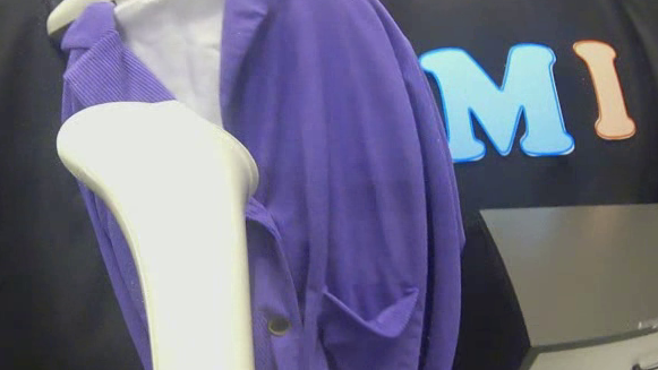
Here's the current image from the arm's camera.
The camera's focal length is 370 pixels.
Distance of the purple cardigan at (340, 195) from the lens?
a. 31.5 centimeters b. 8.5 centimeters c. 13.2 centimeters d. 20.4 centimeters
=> a. 31.5 centimeters
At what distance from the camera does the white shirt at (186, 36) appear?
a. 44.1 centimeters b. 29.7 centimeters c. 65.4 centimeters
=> b. 29.7 centimeters
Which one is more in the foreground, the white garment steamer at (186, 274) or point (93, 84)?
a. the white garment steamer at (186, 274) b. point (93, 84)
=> a. the white garment steamer at (186, 274)
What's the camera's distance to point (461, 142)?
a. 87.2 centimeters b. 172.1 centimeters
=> a. 87.2 centimeters
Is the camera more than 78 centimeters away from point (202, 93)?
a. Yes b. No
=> b. No
